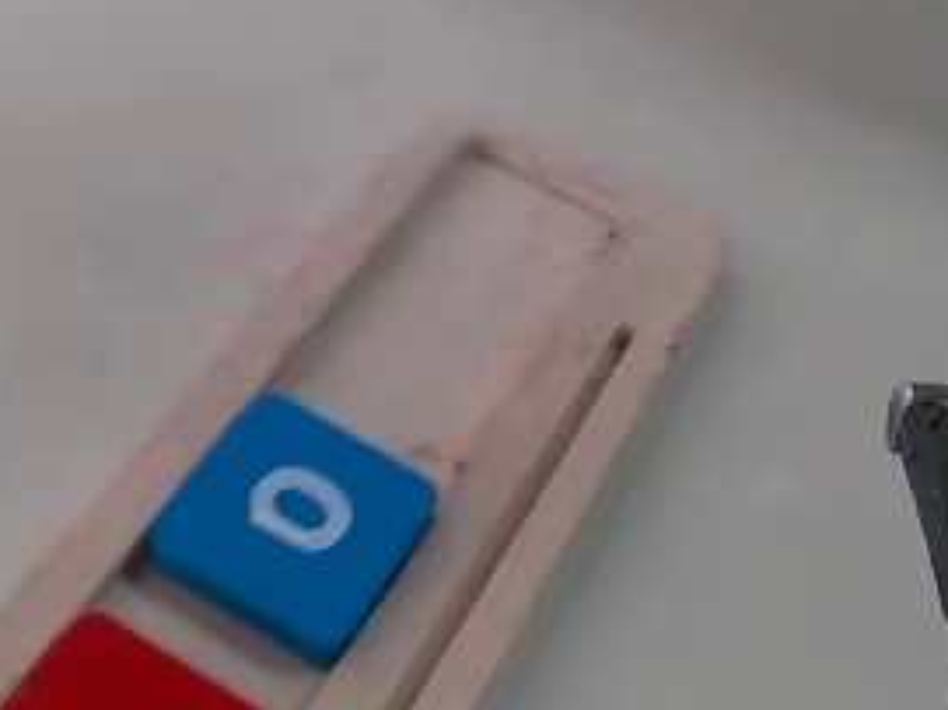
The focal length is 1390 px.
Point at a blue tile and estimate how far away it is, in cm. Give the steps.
Position in the image: (295, 522)
Edges: (200, 463), (389, 583)
Apparent size = √((389 - 200)² + (583 - 463)²) = 224 px
Actual size ≈ 3.2 cm
Distance from the camera = focal length × actual size / apparent size = 1390 × 3.2 / 224 = 19.9 cm
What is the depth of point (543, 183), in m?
0.252
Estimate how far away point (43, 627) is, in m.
0.183
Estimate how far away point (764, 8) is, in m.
0.297
